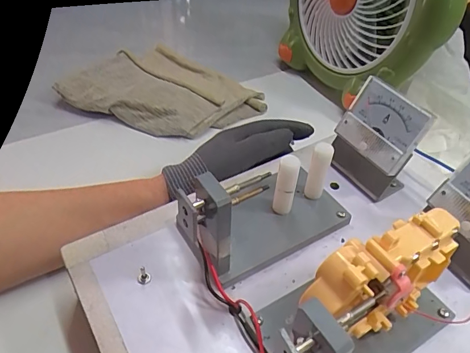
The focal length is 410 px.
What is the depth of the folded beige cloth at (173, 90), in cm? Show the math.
Opposite edges: (53, 85), (266, 110)
Real size ~ 28.2 cm
Size in the image = sqrt((266 - 53)**2 + (110 - 85)**2) = 214 px
Distance from the camera = focal length * real size / size in the image = 410 * 28.2 / 214 = 54.0 cm
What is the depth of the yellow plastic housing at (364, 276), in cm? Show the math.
Opposite edges: (444, 209), (351, 336)
Real size ~ 8.8 cm
Size in the image = sqrt((444 - 351)**2 + (336 - 209)**2) = 157 px
Distance from the camera = focal length * real size / size in the image = 410 * 8.8 / 157 = 23.0 cm
